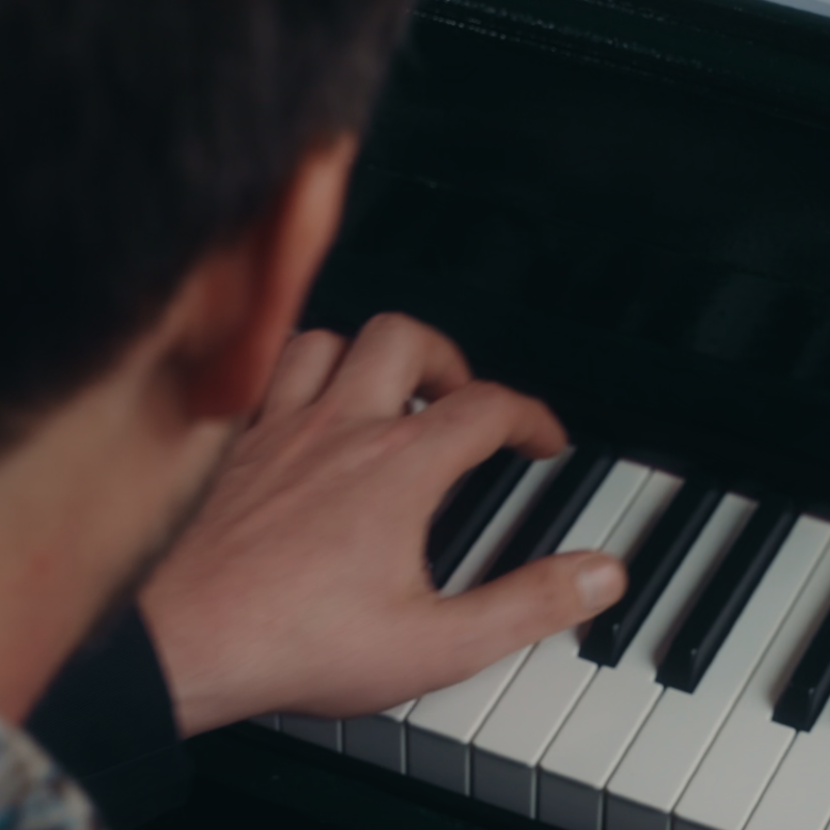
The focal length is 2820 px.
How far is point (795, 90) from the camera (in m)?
0.96
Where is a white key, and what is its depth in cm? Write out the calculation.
Location: (553, 671)
Edges: (487, 801), (656, 472)
Span in pixels = √((656 − 487)² + (801 − 472)²) = 370 px
True span ≈ 13.3 cm
Depth = focal length × true span / span in pixels = 2820 × 13.3 / 370 = 101.4 cm
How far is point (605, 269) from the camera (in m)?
1.06
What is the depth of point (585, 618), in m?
1.03
